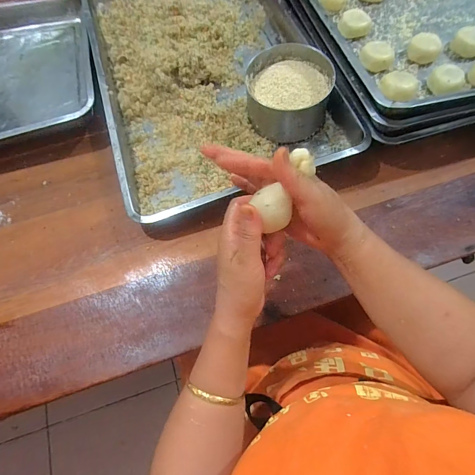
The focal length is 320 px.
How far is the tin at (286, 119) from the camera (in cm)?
53.5
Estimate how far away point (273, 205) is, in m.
0.293
